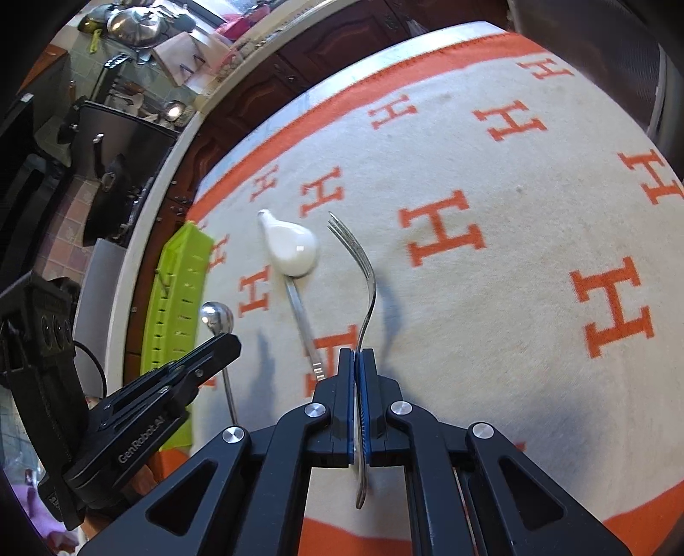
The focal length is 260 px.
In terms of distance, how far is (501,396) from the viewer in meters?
0.107

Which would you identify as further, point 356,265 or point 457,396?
point 356,265

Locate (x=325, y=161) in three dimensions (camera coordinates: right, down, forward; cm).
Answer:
(-2.8, -13.1, 23.8)

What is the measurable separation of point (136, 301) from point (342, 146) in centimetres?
53.2

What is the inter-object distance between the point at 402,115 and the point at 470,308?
0.188 metres

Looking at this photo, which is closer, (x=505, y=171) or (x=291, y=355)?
(x=505, y=171)

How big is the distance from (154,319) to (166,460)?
236mm

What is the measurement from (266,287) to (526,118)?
0.263 m

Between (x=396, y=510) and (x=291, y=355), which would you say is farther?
(x=291, y=355)

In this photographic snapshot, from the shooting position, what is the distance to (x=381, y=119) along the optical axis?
8.46 inches

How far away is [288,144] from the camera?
0.299 m

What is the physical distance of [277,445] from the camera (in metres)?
0.062

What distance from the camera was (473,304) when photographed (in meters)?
0.129

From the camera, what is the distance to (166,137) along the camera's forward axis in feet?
2.086

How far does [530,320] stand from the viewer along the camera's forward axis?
0.110 meters

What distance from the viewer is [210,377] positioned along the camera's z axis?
14.5 cm

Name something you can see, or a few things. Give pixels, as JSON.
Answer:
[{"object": "steel fork", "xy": [368, 271]}]

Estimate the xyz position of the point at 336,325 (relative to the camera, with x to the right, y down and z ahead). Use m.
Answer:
(-0.011, 0.022, 0.174)
